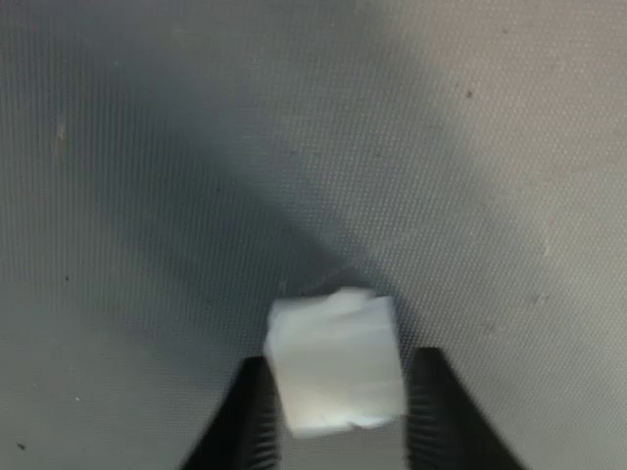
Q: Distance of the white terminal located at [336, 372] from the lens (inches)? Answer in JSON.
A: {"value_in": 4.6}
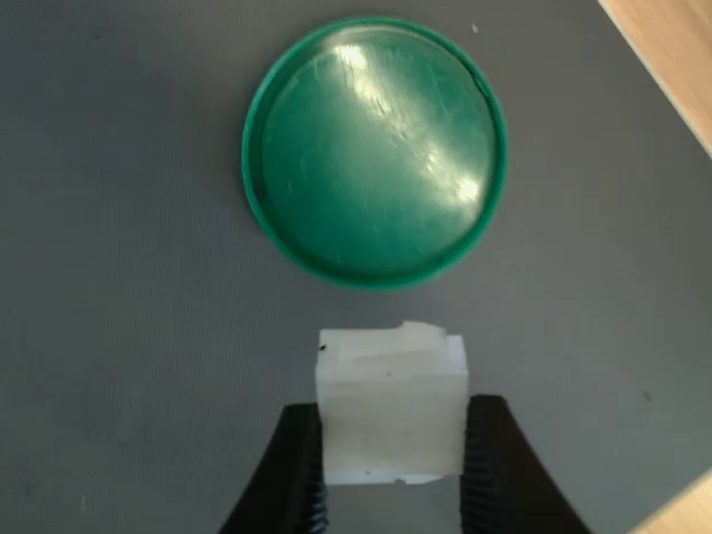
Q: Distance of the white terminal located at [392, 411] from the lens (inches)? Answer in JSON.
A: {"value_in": 4.6}
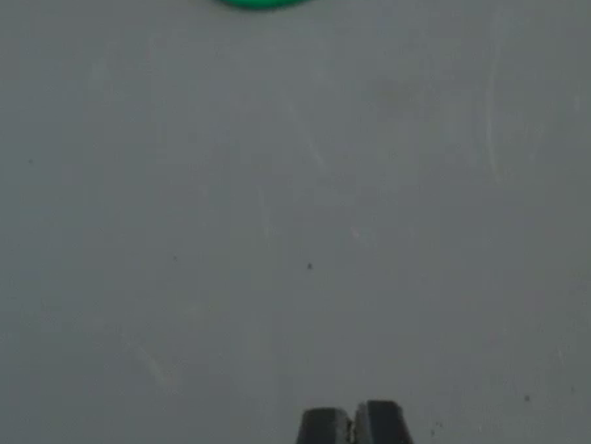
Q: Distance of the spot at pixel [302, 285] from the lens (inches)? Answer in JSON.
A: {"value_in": 10.9}
